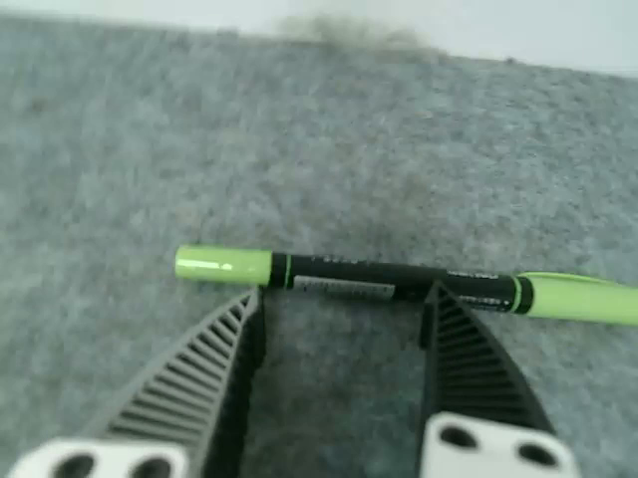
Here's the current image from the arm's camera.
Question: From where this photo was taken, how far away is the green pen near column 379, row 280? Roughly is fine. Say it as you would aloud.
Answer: one hundred fifteen millimetres

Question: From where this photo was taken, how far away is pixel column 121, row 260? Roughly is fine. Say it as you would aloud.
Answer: one hundred sixteen millimetres

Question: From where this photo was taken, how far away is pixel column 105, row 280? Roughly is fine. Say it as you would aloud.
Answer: one hundred thirteen millimetres

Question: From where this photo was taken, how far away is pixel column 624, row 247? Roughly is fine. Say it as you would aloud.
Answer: one hundred forty-two millimetres

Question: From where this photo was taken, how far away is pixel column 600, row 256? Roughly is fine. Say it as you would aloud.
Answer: one hundred thirty-eight millimetres

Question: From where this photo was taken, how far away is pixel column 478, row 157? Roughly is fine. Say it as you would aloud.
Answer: one hundred fifty-two millimetres

